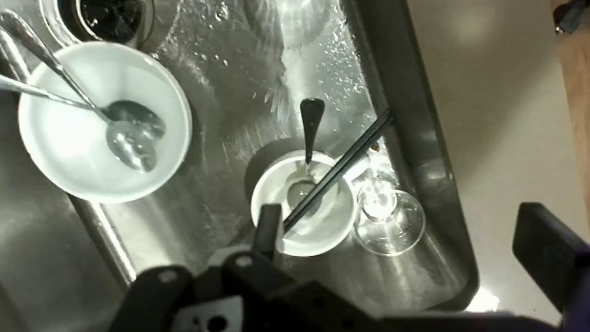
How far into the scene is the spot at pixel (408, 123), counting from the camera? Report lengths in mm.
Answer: 431
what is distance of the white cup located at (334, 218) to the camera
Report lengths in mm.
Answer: 464
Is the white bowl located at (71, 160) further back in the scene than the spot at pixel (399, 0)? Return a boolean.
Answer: true
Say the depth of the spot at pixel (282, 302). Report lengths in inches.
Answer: 3.6
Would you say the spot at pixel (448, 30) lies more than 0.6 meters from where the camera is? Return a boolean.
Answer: false
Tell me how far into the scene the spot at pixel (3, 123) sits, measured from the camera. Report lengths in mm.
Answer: 456
